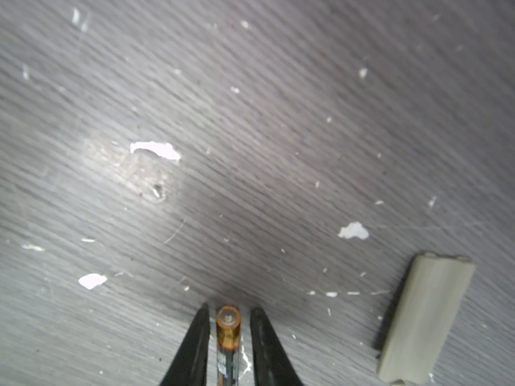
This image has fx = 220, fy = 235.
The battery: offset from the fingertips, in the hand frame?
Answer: I'd say 1 millimeter left, 4 millimeters up and 2 millimeters back.
